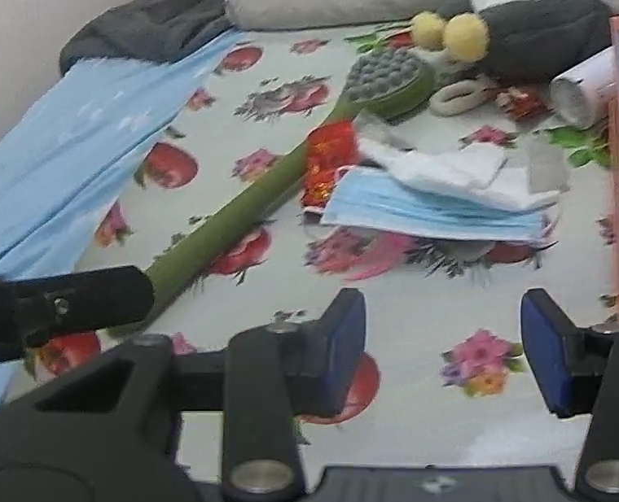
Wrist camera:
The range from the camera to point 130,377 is 8.4cm.
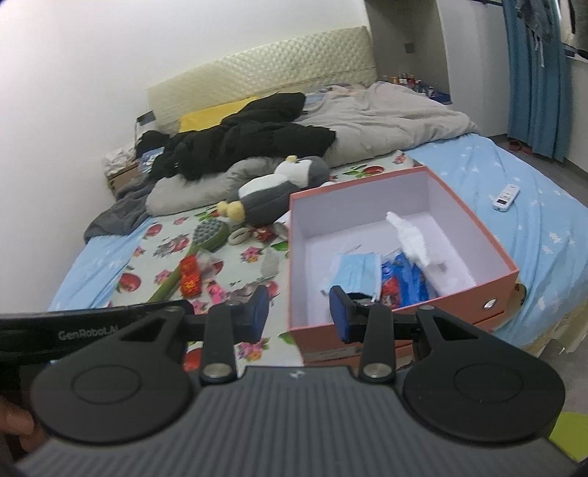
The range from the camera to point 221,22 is 162.8cm.
